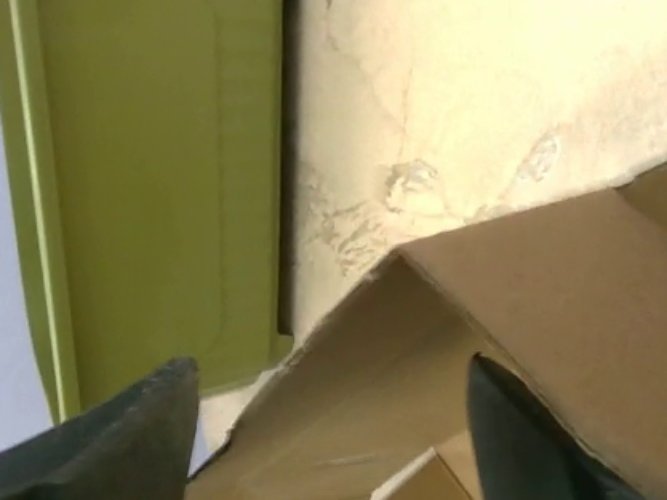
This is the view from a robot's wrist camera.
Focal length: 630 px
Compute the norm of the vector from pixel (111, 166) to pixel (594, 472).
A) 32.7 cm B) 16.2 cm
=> A)
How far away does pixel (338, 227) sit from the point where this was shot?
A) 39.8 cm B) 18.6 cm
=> A)
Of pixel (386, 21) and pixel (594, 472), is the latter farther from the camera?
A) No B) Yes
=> A)
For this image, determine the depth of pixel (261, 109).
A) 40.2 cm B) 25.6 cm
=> A)
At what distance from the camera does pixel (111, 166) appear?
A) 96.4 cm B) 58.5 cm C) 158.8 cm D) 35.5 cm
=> D)
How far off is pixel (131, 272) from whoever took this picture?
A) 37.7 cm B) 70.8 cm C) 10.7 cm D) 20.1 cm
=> A)
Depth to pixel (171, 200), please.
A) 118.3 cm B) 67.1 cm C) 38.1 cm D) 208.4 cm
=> C)
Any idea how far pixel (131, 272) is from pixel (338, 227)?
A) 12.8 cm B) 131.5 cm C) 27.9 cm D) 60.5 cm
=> A)
